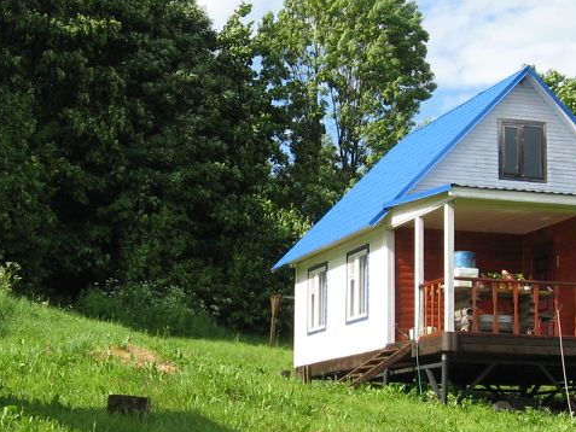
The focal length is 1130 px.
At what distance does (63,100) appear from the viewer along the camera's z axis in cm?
3488

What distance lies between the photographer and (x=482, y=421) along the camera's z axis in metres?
17.7

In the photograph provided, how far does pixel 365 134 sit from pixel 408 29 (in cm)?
533

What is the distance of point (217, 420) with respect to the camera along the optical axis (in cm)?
1395

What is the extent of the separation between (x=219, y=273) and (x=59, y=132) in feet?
21.8

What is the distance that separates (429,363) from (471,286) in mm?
1668

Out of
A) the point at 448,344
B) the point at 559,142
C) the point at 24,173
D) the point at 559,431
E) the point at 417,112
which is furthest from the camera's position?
the point at 417,112

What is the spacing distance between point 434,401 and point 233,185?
1736 cm

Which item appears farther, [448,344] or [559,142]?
[559,142]

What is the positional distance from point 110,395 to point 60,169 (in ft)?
68.6

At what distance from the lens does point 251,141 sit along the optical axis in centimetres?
3720

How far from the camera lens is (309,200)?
4053 centimetres

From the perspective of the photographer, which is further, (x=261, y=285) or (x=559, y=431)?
(x=261, y=285)

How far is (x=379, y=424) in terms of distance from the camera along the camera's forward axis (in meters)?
16.2

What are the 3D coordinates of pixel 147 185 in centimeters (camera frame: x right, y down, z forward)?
(-435, -96, 3487)

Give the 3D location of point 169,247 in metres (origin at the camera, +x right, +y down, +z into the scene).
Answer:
(-3.66, 0.99, 34.74)

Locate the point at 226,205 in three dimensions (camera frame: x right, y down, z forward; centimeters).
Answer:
(-196, -32, 3580)

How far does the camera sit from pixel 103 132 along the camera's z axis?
34039 mm

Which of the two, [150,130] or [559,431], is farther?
[150,130]

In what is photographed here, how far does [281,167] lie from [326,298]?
46.9ft

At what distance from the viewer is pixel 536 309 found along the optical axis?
21.8 m

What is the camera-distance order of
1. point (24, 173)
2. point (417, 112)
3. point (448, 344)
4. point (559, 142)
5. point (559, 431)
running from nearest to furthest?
point (559, 431), point (448, 344), point (559, 142), point (24, 173), point (417, 112)

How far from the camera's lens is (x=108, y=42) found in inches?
1398
